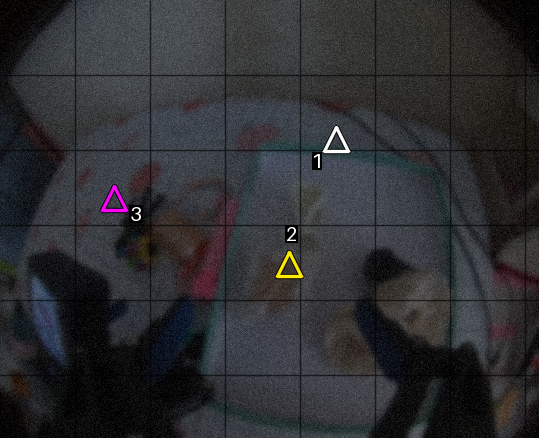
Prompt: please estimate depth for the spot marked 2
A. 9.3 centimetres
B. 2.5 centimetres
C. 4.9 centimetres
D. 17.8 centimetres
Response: D

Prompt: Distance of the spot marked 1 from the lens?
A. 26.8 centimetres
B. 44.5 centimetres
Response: A

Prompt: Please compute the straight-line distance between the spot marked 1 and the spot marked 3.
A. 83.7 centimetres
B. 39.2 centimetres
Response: B

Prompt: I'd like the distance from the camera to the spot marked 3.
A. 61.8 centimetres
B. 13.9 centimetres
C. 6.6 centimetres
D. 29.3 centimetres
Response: D

